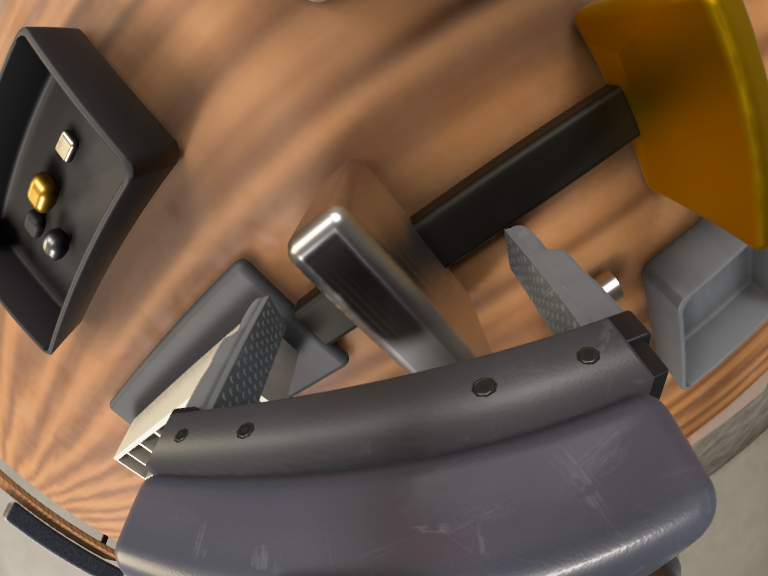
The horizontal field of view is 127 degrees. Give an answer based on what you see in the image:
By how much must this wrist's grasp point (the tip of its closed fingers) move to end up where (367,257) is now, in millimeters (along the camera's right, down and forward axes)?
(-6, -6, -57)

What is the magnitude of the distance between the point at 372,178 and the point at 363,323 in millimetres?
77

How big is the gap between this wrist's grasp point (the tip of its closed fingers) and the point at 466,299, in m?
0.052

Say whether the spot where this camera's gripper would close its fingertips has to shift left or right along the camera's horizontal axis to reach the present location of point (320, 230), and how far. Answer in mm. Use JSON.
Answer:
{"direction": "left", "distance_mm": 19}

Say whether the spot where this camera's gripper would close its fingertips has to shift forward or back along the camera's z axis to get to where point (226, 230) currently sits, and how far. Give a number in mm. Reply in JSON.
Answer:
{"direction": "forward", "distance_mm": 31}

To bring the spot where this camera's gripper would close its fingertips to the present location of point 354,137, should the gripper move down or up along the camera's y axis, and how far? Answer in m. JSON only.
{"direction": "up", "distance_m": 0.073}

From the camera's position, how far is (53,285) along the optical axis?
19.7cm

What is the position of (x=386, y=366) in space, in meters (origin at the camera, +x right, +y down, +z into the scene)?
(0.002, 0.056, 0.242)

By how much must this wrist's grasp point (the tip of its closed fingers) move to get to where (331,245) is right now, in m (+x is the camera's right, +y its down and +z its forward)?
(-0.016, -0.009, -0.060)

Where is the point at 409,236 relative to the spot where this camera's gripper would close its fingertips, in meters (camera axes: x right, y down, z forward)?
(0.009, -0.019, -0.009)

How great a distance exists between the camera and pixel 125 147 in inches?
4.58

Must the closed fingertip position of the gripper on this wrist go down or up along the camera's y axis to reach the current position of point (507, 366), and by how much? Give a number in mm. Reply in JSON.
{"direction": "down", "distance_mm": 18}

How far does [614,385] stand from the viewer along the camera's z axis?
0.158 ft

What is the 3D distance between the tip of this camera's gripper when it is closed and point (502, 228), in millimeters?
67

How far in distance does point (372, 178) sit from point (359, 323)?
0.252 ft

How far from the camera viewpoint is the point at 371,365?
0.241 metres

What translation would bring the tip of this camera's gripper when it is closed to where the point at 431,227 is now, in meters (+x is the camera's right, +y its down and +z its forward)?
(0.022, -0.027, 0.014)

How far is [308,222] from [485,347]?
9.8 cm

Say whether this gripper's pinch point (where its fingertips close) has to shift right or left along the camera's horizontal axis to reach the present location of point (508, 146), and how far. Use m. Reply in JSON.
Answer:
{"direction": "right", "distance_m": 0.064}

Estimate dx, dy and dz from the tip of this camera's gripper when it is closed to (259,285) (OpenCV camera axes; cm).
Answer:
(-7.4, 0.1, 3.8)
